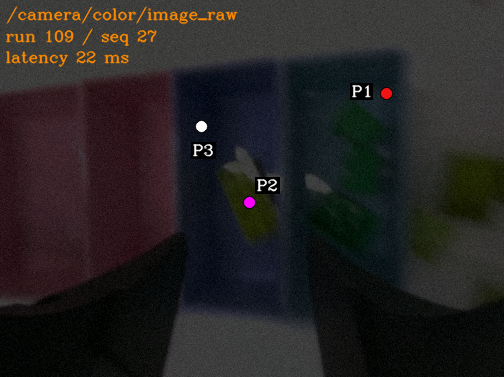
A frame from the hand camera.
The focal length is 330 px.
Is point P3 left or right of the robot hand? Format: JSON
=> {"estimate": "left"}
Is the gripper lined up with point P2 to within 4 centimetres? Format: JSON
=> {"estimate": false}
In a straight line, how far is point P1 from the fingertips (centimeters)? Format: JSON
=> {"estimate_cm": 17.0}
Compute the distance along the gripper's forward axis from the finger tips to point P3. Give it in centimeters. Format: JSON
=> {"estimate_cm": 13.5}
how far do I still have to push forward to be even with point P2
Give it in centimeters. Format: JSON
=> {"estimate_cm": 8.7}
